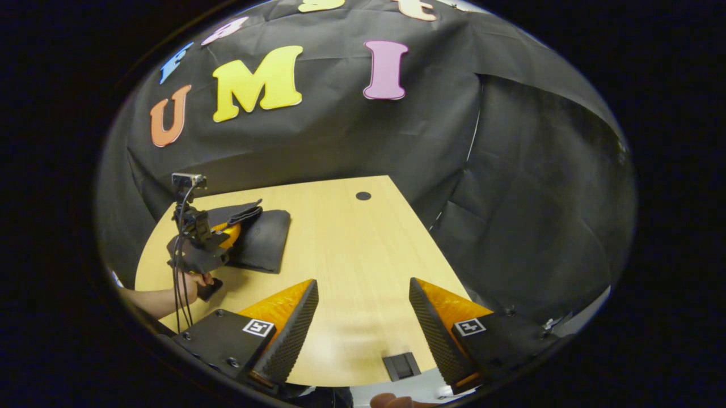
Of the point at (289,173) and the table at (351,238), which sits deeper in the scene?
the point at (289,173)

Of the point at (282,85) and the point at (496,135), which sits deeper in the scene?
the point at (496,135)

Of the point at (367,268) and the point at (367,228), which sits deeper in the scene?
the point at (367,228)

